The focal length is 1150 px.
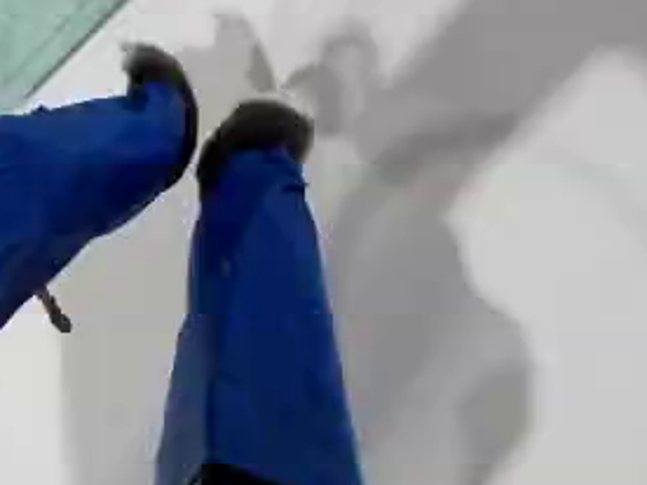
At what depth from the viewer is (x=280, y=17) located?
0.180 metres

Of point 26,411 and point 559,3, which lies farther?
point 26,411

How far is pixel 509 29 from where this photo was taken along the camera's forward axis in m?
0.167

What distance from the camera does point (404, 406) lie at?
0.618 ft

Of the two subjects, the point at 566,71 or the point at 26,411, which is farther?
the point at 26,411

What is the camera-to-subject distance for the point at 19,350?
22.5cm

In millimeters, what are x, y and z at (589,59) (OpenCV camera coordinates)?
(36, -25, 163)

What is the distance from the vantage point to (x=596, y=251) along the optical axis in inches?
6.68

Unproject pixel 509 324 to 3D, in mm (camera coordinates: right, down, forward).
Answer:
(28, 12, 178)

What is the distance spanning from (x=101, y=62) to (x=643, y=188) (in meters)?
0.092

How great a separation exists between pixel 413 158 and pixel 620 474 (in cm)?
5.6

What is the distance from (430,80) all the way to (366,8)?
0.58 inches

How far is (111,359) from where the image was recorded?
0.709 feet

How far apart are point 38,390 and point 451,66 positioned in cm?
10.7

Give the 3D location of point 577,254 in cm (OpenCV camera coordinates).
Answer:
(3.6, 0.2, 17.1)

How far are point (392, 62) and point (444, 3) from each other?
12mm

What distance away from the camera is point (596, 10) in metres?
0.162

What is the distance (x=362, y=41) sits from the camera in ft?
0.578

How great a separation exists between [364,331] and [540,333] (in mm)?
28

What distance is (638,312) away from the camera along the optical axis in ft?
0.555
